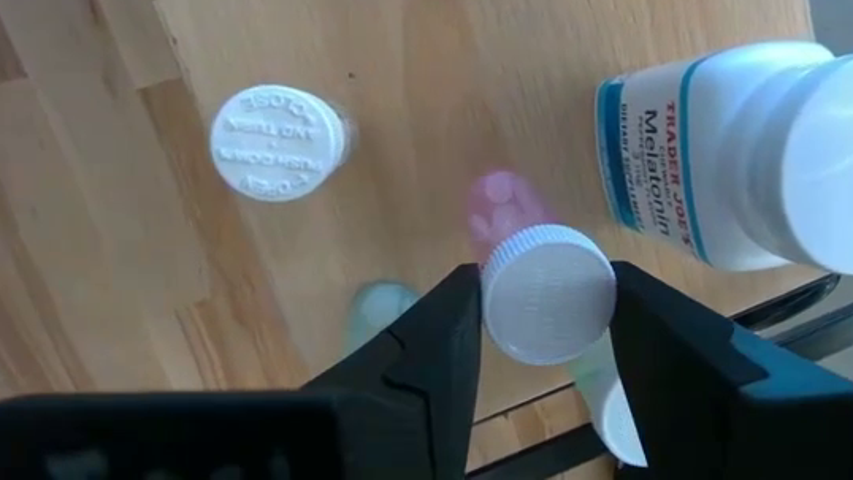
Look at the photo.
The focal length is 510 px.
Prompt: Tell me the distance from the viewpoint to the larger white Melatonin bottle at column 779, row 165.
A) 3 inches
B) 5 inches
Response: A) 3 inches

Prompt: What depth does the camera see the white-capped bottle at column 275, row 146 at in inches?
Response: 3 inches

